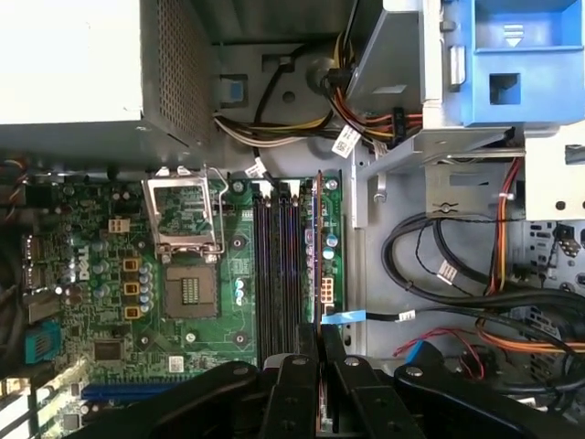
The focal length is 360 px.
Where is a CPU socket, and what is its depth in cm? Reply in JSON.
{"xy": [186, 283], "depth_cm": 28.1}
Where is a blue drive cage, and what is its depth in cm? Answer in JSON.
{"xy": [512, 56], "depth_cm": 12.2}
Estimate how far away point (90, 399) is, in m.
0.275
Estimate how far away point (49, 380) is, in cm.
28.1
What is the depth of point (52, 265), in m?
0.282
